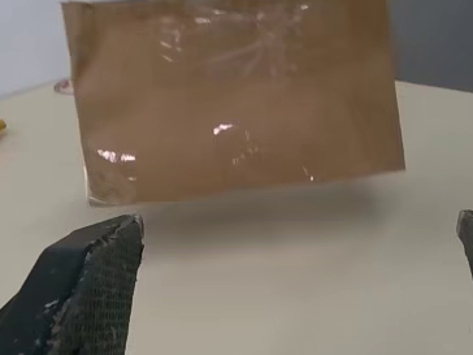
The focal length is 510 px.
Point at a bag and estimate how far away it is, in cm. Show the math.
Location: (211, 92)
Edges: (71, 49), (386, 9)
Size in pixels = sqrt((386 - 71)^2 + (49 - 9)^2) = 318 px
Real size ≈ 19.5 cm
Distance from the camera = focal length * real size / size in pixels = 510 * 19.5 / 318 = 31.3 cm
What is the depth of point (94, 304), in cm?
7.4
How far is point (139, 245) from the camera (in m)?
0.103
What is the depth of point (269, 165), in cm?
31.6
